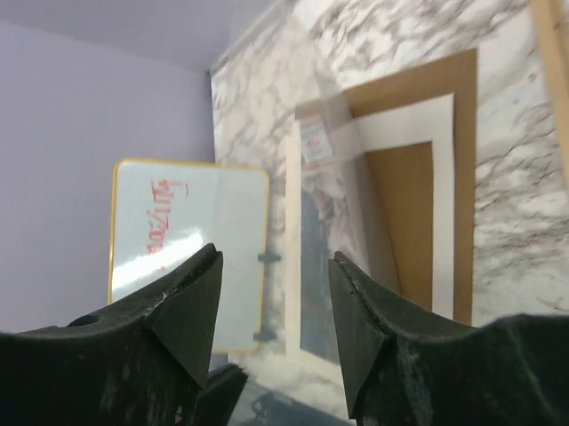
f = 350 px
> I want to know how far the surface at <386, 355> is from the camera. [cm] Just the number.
7.0
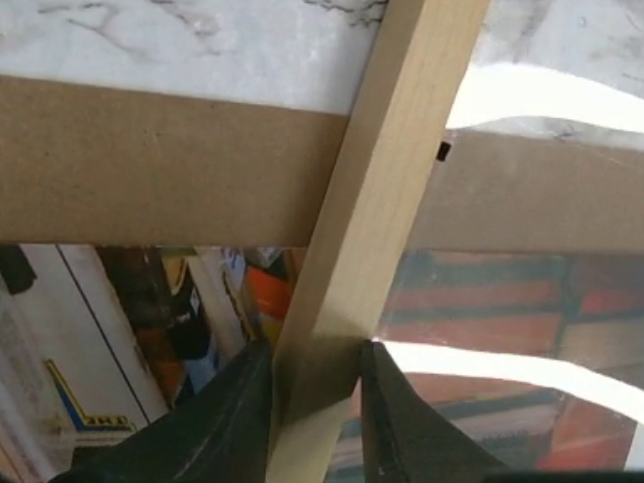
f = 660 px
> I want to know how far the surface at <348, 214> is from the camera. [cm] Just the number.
13.8
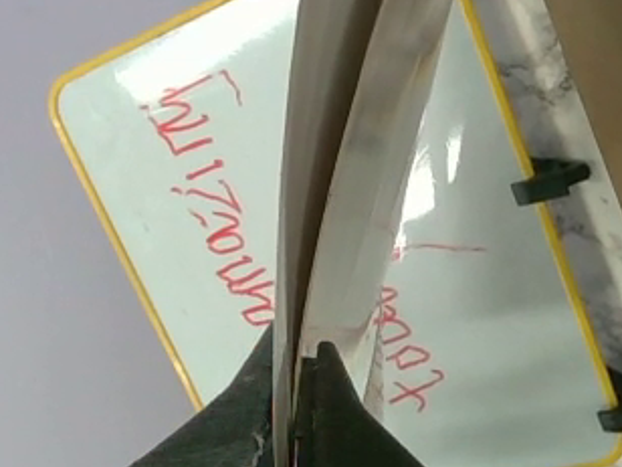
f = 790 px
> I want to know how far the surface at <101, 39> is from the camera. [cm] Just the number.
67.1
